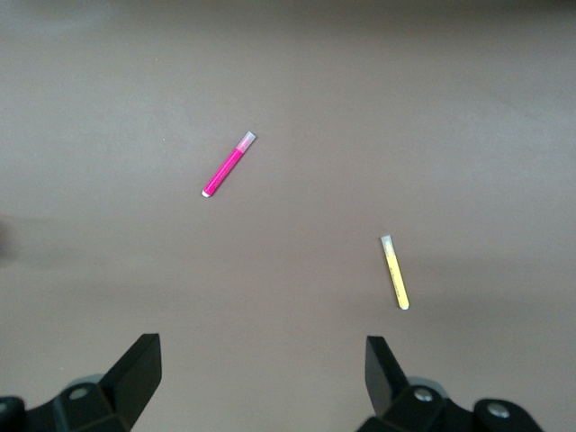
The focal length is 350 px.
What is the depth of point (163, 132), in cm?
59.0
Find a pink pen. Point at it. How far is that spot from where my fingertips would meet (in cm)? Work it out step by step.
Where the fingertips would meet: pixel (267, 344), depth: about 16.4 cm
Pink pen: pixel (248, 139), depth: about 57.9 cm
Ahead = object depth - fingertip depth = 57.9 - 16.4 = 41.5 cm
Right of the fingertips: about -5.8 cm
Down from the fingertips: about -19.0 cm
Total distance = sqrt(ahead^2 + right^2 + down^2) = sqrt(41.5^2 + (-5.8)^2 + (-19.0)^2) = 46.0 cm
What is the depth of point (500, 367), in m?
0.61
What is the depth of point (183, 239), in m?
0.61
